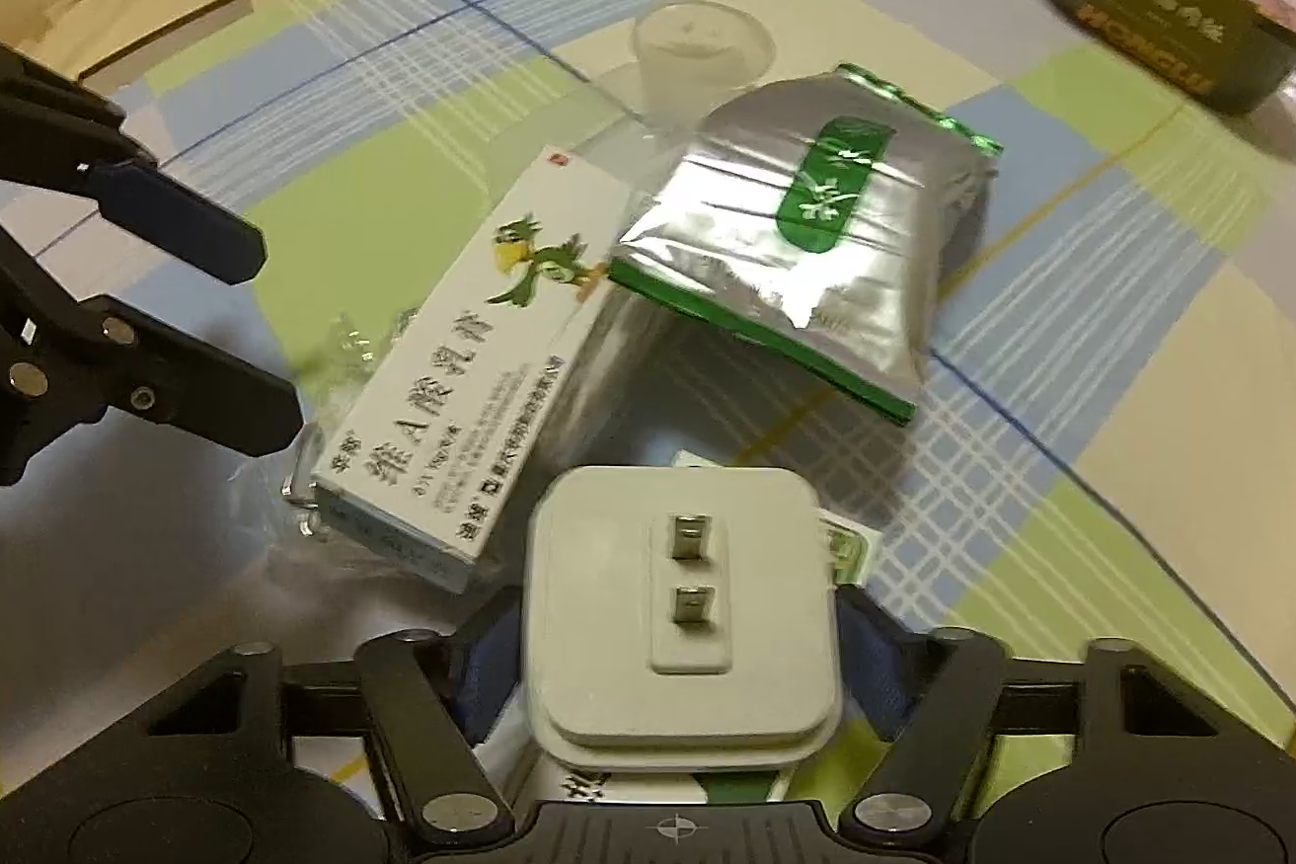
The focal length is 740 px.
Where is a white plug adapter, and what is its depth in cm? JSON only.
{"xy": [679, 624], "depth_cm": 11.8}
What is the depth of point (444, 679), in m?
0.093
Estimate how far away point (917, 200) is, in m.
0.184
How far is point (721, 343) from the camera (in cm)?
23.8
